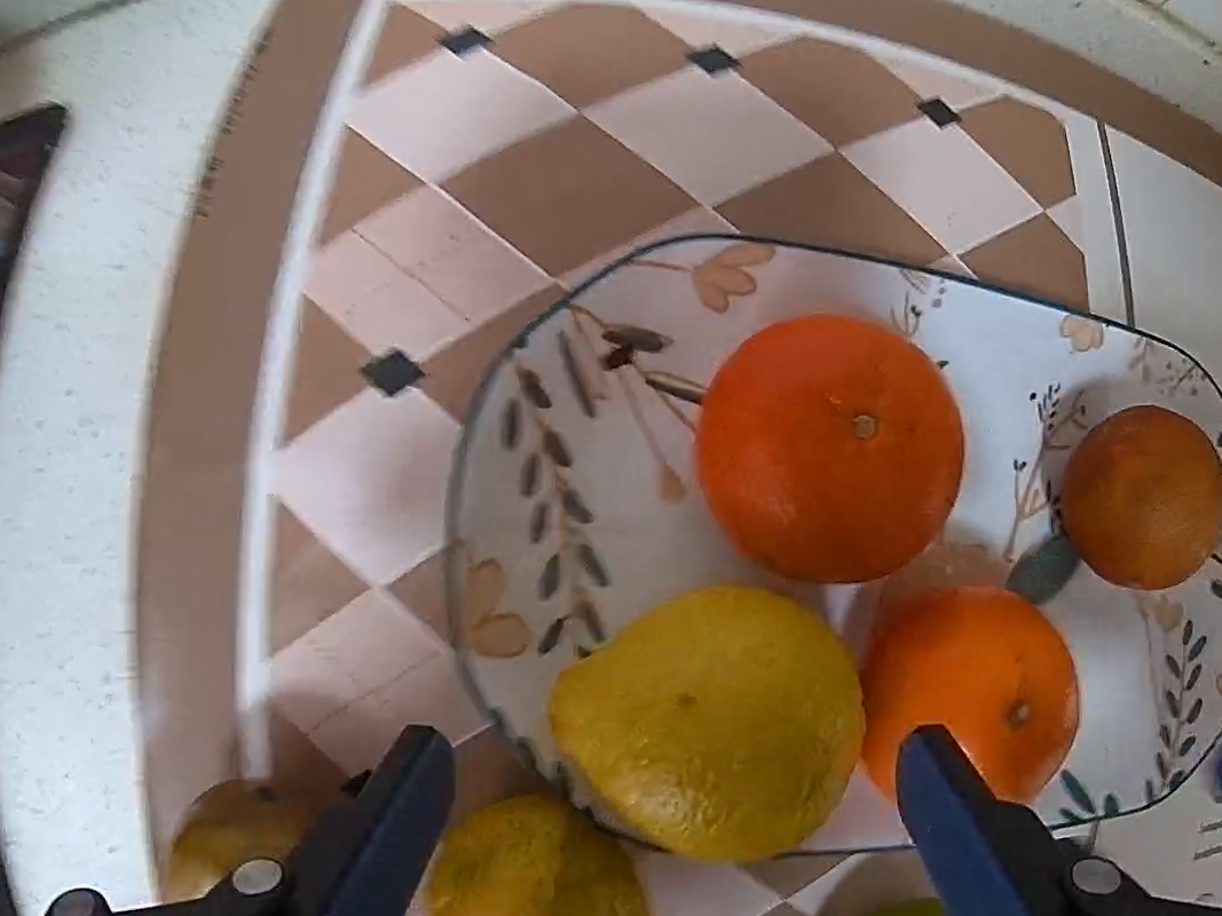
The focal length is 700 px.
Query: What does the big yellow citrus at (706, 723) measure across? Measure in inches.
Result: Roughly 2.4 inches.
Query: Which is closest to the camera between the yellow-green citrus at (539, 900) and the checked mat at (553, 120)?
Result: the yellow-green citrus
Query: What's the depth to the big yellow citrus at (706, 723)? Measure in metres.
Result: Roughly 0.126 metres.
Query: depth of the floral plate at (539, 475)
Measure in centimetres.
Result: 17.2 centimetres or so.
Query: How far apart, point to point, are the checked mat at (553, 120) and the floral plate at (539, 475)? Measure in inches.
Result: 4.5 inches
